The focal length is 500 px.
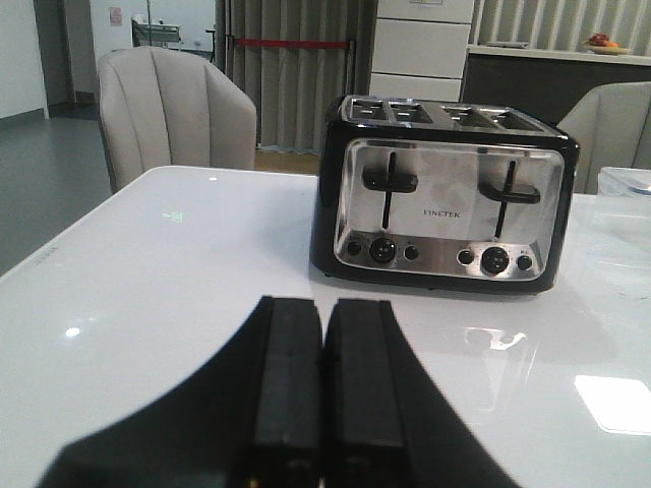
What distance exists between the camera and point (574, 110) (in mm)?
1625

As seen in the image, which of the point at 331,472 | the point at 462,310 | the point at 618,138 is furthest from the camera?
the point at 618,138

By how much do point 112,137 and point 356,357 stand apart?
1.44 metres

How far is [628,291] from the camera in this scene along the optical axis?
567 millimetres

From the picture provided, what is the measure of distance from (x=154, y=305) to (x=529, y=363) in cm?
34.5

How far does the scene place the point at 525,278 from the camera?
51.0 centimetres

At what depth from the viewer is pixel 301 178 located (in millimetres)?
906

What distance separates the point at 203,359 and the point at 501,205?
0.31m

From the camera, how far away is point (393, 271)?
1.692ft

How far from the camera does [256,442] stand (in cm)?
7.0

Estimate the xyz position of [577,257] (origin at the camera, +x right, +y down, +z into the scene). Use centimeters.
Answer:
(32.4, 4.7, 64.9)

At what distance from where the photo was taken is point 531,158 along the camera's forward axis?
0.48 metres

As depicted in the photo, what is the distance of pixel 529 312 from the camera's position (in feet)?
1.68

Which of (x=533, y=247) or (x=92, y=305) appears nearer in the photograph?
(x=92, y=305)

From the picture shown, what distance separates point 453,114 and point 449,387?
1.237ft

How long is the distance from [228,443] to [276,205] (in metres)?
0.70

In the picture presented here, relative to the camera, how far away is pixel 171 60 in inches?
60.67

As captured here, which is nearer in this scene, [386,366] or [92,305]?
[386,366]

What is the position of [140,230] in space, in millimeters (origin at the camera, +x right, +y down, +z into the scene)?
(-239, 11, 646)

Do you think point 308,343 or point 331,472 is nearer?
point 331,472

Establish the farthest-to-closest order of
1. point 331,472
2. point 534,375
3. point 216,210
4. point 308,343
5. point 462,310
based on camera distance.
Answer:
point 216,210 > point 462,310 > point 534,375 > point 308,343 > point 331,472

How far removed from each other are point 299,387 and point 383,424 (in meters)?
0.02

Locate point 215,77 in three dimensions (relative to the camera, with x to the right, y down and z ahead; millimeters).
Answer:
(-357, -461, 1608)
